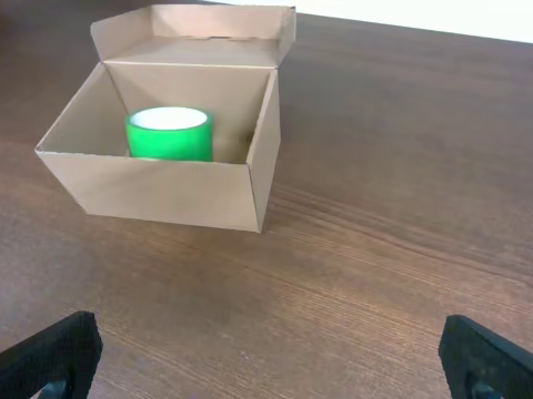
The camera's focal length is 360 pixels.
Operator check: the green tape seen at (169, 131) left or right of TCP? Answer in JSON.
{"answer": "left"}
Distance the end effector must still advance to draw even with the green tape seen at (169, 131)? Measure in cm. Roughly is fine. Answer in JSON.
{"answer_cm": 26}
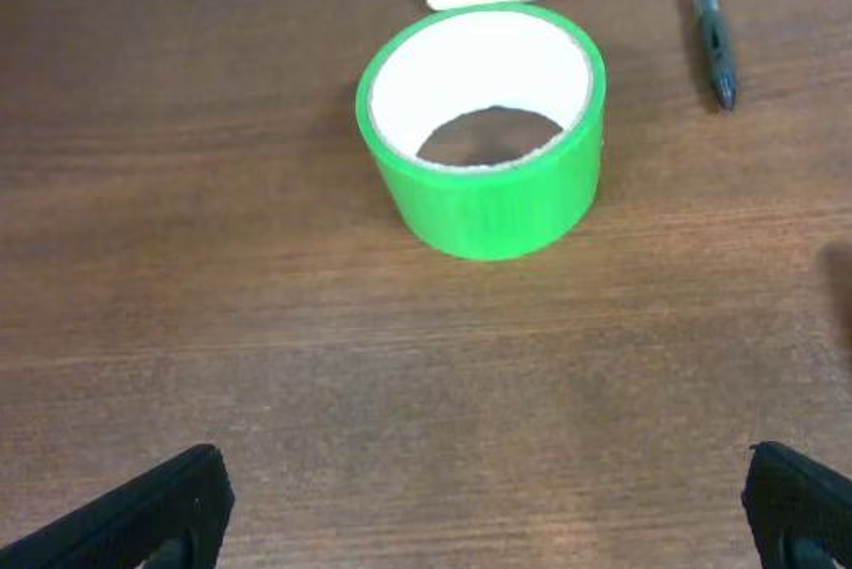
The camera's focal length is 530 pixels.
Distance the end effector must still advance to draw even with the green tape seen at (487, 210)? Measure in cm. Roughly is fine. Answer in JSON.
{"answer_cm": 10}
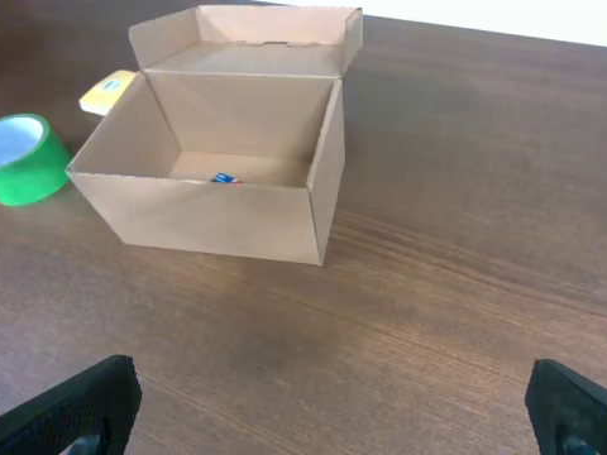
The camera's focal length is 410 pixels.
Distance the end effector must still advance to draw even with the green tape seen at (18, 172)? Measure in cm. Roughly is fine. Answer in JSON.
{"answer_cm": 31}
